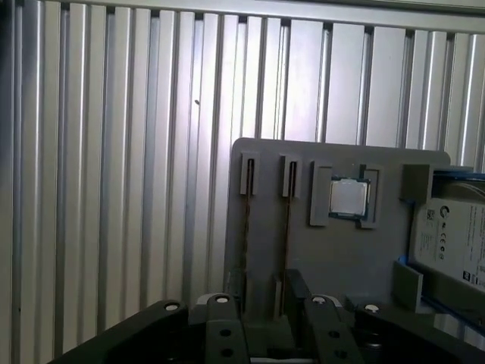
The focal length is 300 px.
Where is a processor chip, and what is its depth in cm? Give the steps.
Location: (349, 199)
Opposite edges: (330, 196), (367, 198)
Apparent span = √((367 - 330)² + (198 - 196)²) = 37 px
True span ≈ 3.2 cm
Depth = focal length × true span / apparent span = 300 × 3.2 / 37 = 25.9 cm
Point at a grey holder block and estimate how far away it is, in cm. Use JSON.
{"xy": [341, 265], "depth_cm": 28.2}
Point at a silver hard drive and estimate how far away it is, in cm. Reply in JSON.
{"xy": [455, 234], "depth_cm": 22.5}
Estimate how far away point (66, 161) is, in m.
0.28
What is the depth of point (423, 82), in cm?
28.2
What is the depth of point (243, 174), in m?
0.27
